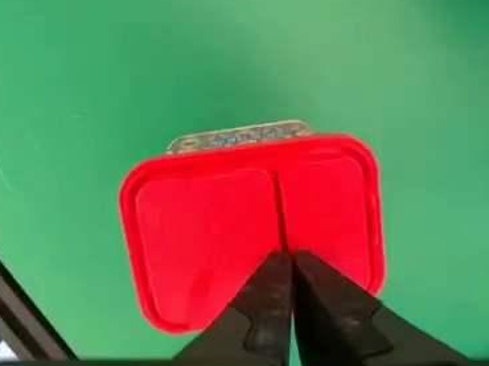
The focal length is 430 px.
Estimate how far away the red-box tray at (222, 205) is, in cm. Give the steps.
True size ~ 6.2 cm
Edge pixels: (129, 251), (378, 210)
Size in pixels = sqrt((378 - 129)**2 + (251 - 210)**2) = 252 px
Distance = focal length * true size / size in pixels = 430 * 6.2 / 252 = 10.6 cm
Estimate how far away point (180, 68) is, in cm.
17.2
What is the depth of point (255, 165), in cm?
10.1
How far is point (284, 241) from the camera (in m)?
0.104
